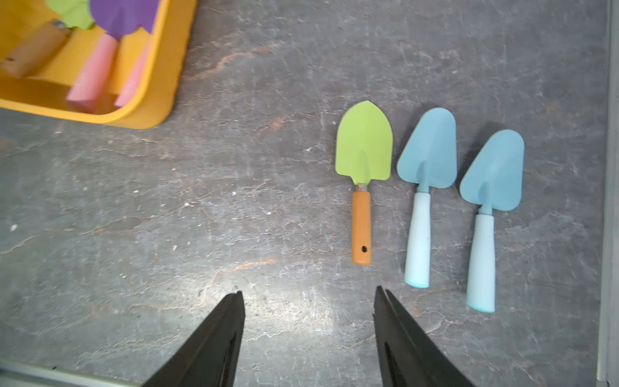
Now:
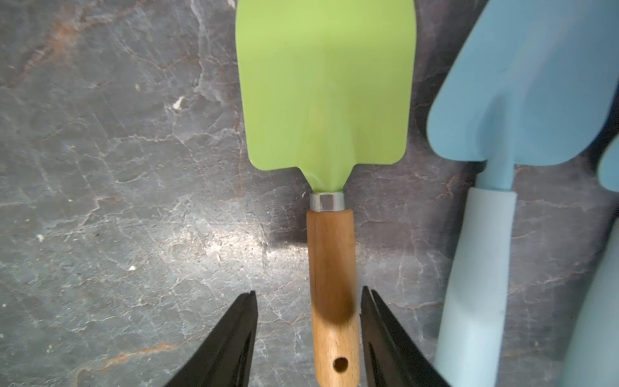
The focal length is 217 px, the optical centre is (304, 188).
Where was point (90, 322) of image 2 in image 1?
[237, 240]
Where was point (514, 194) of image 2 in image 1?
[429, 194]
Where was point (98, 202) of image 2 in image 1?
[265, 181]
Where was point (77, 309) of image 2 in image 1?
[234, 232]
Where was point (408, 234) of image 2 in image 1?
[392, 212]
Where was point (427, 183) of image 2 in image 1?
[399, 191]
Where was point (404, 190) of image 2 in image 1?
[390, 193]
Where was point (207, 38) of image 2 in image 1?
[324, 131]
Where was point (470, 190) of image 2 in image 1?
[415, 194]
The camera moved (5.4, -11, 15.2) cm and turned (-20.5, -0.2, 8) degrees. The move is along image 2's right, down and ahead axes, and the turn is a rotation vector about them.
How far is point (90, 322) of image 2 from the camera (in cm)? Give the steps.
In image 1: (237, 240)
Lens distortion: small, but non-square pixels can throw off triangulation
Depth ≈ 14.0 cm
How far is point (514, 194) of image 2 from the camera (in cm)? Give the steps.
In image 1: (429, 194)
Lens distortion: small
Corrected for the turn = (429, 194) rotated by (20.5, 0.2, -8) degrees = (433, 94)
Disparity in y = 94 - 194 = -100 px
Pixels from centre = 94 - 188 = -94 px
Depth = (focal length * move down - pixels from centre * move ahead) / disparity = (217 * (-11) - (-94) * 15.2) / (-100) = (-2387 - (-1428.8)) / (-100) = -958.2 / (-100) = 9.6 cm
